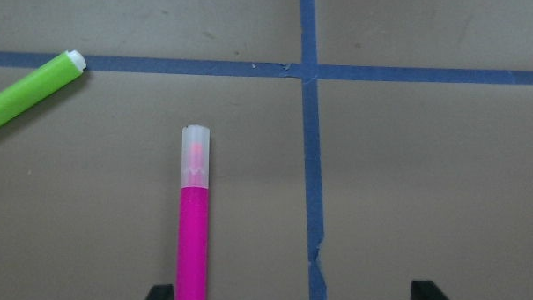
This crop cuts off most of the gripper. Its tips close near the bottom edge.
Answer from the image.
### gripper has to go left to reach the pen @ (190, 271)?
yes

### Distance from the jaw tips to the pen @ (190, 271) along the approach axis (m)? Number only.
0.053

